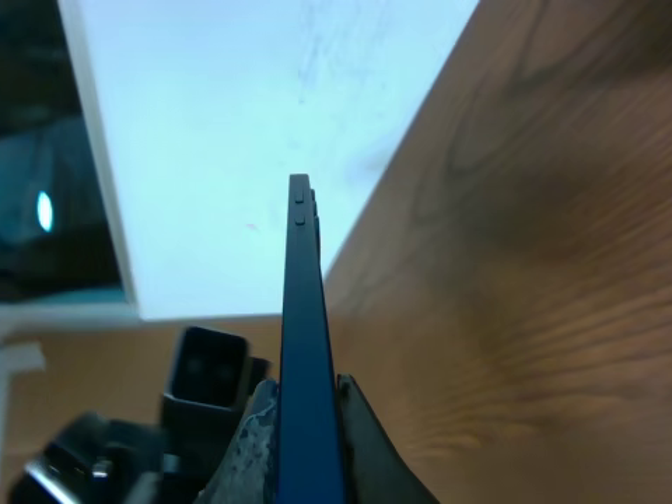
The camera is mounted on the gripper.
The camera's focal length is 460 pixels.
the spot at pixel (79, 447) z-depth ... 26.1 cm.
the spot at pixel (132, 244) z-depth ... 67.4 cm.
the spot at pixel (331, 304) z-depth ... 85.0 cm.
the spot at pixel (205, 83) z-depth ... 45.0 cm.
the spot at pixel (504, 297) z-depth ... 41.0 cm.
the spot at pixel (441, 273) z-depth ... 50.1 cm.
